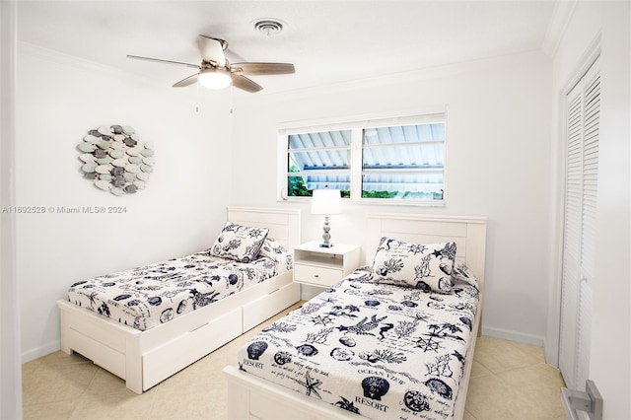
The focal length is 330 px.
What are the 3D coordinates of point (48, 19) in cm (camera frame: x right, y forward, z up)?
(-179, 221, 128)

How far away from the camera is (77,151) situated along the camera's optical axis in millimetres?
2834

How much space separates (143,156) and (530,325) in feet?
12.9

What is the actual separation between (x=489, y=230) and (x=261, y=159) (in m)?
2.65

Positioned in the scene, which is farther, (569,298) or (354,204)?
(354,204)

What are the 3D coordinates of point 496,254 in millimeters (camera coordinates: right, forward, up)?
(1608, 2928, -399)

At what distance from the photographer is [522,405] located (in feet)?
6.70

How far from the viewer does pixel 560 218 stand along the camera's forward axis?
8.02 feet

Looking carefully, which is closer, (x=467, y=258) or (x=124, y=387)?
(x=124, y=387)

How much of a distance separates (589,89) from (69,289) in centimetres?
397

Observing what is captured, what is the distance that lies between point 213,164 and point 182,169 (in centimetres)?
45

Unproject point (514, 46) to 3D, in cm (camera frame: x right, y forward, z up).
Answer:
(159, 264, 131)

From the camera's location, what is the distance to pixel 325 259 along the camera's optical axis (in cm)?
357

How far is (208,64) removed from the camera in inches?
90.8

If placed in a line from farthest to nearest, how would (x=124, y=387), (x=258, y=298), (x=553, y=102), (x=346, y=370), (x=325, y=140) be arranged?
(x=325, y=140) > (x=258, y=298) > (x=553, y=102) > (x=124, y=387) > (x=346, y=370)

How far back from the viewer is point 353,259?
11.1ft

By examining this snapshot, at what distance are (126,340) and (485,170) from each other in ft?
10.3

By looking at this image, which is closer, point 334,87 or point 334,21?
point 334,21

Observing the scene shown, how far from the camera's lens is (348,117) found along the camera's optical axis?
3.53m

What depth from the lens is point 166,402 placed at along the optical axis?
206 cm

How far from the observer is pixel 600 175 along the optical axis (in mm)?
709

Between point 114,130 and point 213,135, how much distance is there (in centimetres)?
125

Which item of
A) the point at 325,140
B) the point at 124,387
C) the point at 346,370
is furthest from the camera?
the point at 325,140
